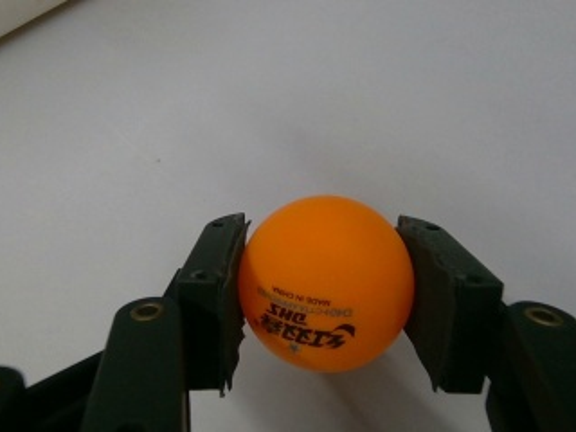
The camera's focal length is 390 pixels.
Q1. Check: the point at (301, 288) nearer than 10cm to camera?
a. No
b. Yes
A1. b. Yes

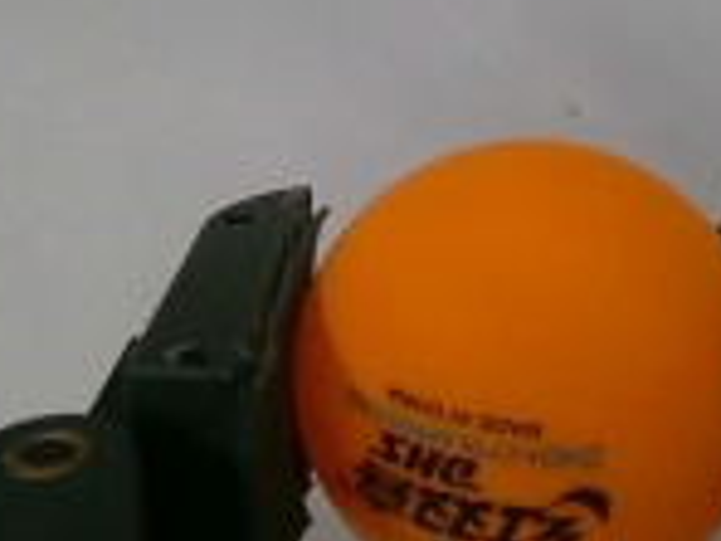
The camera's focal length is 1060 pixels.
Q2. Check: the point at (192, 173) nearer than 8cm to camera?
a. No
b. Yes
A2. a. No

